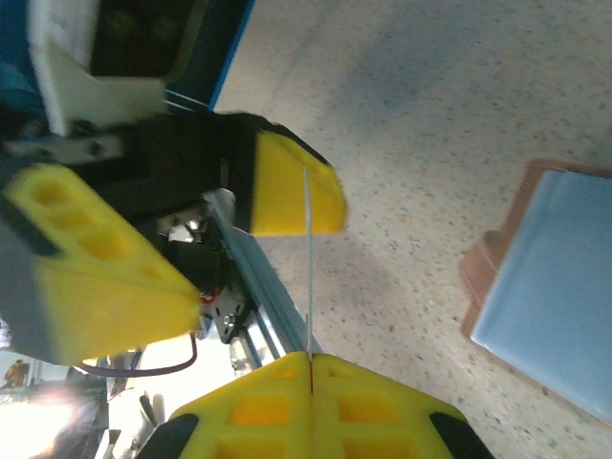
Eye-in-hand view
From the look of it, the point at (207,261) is 18 inches from the camera.
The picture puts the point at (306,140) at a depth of 15 inches.
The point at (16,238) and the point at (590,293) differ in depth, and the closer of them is the point at (16,238).
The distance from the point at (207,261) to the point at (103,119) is 12 inches.
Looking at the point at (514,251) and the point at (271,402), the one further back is the point at (514,251).
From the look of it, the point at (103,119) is 6 inches from the camera.
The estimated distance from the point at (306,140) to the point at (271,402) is 13 inches.
